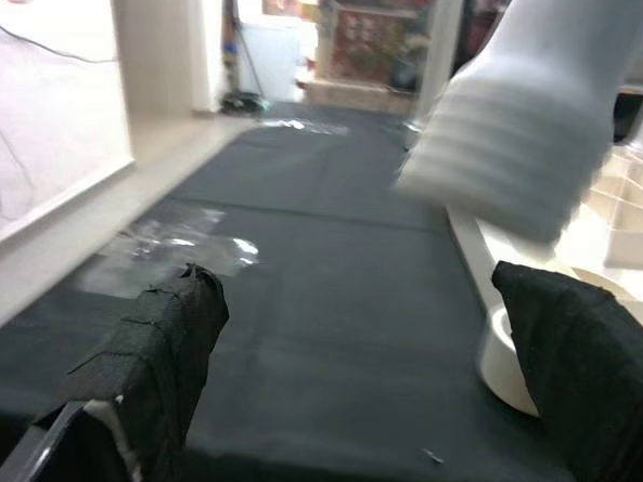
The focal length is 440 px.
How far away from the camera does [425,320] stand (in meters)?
0.311

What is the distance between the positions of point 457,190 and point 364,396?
0.150m

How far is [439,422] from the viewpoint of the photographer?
0.230 metres

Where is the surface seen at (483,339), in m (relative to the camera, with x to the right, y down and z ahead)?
(0.108, 0.066, 0.293)

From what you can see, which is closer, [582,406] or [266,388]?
[582,406]

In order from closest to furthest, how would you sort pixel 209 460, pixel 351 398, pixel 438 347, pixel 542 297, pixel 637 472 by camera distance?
pixel 637 472
pixel 542 297
pixel 209 460
pixel 351 398
pixel 438 347

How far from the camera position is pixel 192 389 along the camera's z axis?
8.4 centimetres

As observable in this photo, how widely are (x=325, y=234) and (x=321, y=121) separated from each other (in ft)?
1.486

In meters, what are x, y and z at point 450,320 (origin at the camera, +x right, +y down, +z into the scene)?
(0.092, 0.057, 0.312)

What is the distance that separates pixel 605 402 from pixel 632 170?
2.196 ft

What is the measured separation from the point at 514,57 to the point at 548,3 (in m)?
0.018

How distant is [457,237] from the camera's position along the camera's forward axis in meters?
0.427

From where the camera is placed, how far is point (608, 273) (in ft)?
1.247

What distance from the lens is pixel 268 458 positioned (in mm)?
208

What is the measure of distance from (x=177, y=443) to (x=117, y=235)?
0.346 metres

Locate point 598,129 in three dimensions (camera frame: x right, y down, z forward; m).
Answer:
(0.082, -0.033, 0.128)

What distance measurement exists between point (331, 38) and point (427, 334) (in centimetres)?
119.3

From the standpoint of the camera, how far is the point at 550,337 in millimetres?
81

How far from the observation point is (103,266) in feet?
1.124

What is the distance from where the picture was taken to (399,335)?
294 millimetres

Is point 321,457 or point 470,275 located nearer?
point 321,457

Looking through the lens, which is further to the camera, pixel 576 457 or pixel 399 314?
pixel 399 314

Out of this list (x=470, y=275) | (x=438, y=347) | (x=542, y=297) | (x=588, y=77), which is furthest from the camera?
(x=470, y=275)
